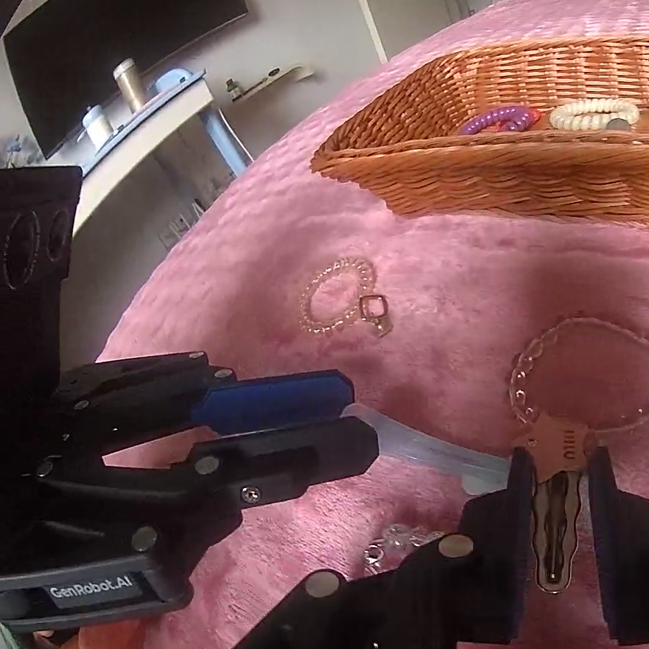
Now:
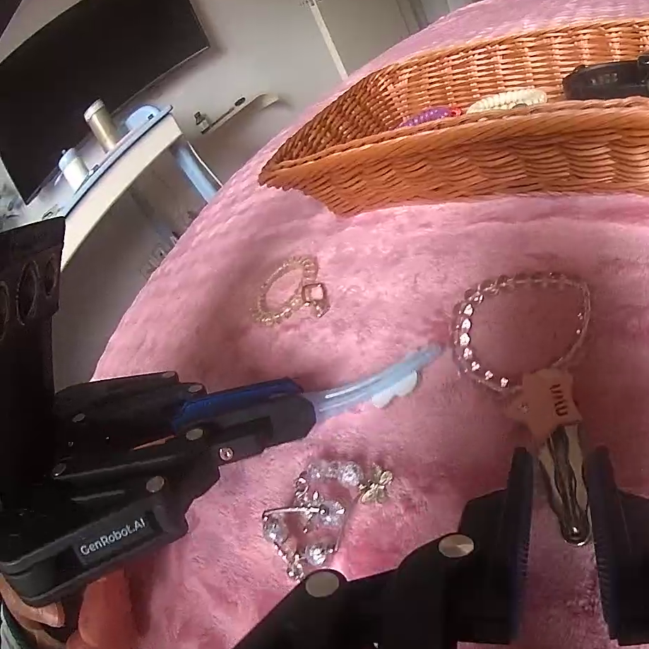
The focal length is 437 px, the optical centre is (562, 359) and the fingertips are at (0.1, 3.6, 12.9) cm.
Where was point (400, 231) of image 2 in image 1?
[476, 245]
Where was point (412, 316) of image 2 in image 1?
[502, 356]
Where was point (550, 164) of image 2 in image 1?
out of view
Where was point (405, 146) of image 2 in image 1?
[505, 156]
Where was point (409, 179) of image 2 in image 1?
[492, 189]
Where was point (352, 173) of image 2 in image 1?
[429, 174]
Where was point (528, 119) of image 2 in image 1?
out of view
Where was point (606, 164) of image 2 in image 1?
out of view
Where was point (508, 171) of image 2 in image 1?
[610, 197]
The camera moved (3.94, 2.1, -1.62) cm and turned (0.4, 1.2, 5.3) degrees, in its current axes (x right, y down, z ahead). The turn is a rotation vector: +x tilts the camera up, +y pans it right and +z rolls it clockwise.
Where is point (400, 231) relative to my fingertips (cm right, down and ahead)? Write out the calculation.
Same point in image 1: (476, 245)
Lens distortion: too large to triangulate
Depth ≈ 22.9 cm
Right of the camera ≈ -9.2 cm
Down from the camera ≈ -7.3 cm
Offset = (right, down, depth) - fingertips = (-9.2, -7.3, 22.9) - (0.1, 3.6, 12.9) = (-9.3, -10.9, 10.0) cm
Would closing now pinch that exact spot? no
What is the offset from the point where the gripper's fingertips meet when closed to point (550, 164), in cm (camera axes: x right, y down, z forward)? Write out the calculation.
Same point in image 1: out of view, so can't triangulate
Depth ≈ 19.6 cm
Right of the camera ≈ -0.6 cm
Down from the camera ≈ -9.4 cm
Offset = (right, down, depth) - fingertips = (-0.6, -9.4, 19.6) - (0.1, 3.6, 12.9) = (-0.7, -13.0, 6.7) cm
Would closing now pinch that exact spot? no
